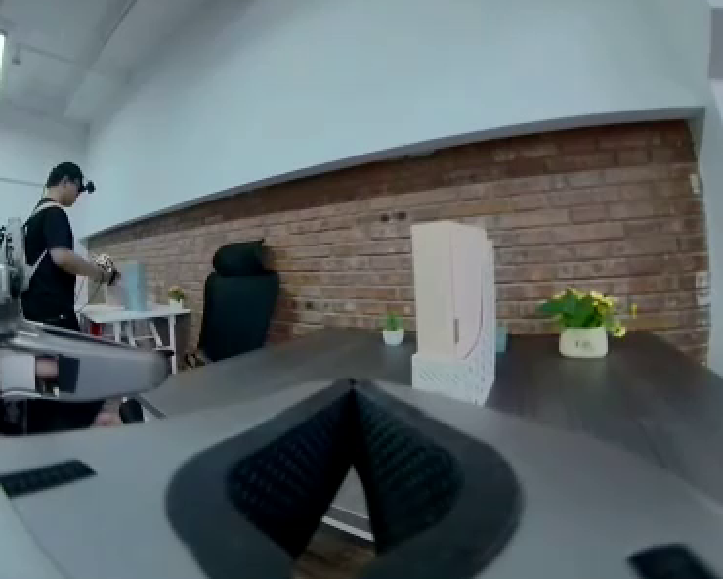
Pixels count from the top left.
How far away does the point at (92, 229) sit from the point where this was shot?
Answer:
263.7 centimeters
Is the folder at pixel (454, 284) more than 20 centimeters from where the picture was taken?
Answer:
yep
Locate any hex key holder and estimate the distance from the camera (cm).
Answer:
no hex key holder in view
